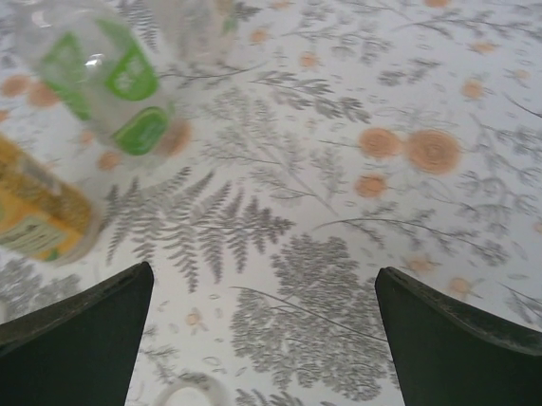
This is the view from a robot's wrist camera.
Drag the green-labelled bottle seen at <104, 76> horizontally toward the nearest side edge of the frame. Which of its sides is at the front, right or left?
(1) left
(2) right

(1) left

Picture this frame reflected across its vertical center line. On which side of the green-labelled bottle seen at <104, 76>, right or left, does the amber bottle seen at <19, 209> land?
(1) right
(2) left

(1) right

If the camera had to dodge the amber bottle seen at <19, 209>, which way should it dodge, right or left?
(1) left
(2) right

(2) right

